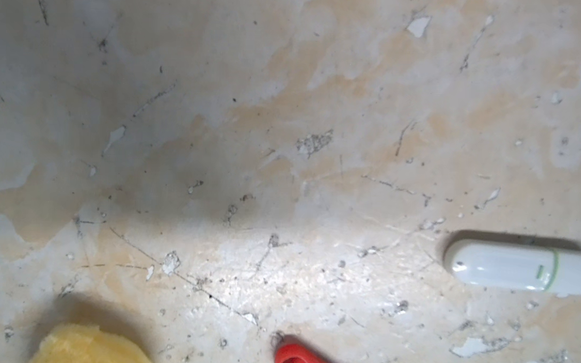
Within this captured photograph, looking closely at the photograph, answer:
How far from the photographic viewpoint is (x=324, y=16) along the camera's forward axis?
137 millimetres

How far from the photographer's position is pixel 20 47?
127mm

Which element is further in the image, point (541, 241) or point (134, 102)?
point (541, 241)

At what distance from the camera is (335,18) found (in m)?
0.138

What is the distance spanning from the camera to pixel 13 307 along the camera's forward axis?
14.6cm

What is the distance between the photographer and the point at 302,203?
0.150 meters

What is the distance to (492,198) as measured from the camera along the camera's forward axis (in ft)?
0.518

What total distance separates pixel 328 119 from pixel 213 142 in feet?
0.152

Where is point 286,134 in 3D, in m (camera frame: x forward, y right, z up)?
(0.144, -0.003, 0.017)

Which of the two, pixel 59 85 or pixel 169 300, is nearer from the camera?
pixel 59 85

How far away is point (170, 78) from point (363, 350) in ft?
0.454

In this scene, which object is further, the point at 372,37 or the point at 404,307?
the point at 404,307

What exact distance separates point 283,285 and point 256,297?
1.3cm

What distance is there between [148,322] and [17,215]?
0.072 metres

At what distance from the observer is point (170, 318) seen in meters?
0.155

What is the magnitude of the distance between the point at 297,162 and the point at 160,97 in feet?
0.195

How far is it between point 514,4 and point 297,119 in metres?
0.084

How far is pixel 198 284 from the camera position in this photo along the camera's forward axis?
0.153 m

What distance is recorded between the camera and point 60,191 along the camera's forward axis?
0.139 meters

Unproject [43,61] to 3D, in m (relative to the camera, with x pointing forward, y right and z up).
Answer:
(0.129, -0.097, 0.044)

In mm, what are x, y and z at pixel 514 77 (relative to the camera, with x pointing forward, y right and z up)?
(149, 81, 36)
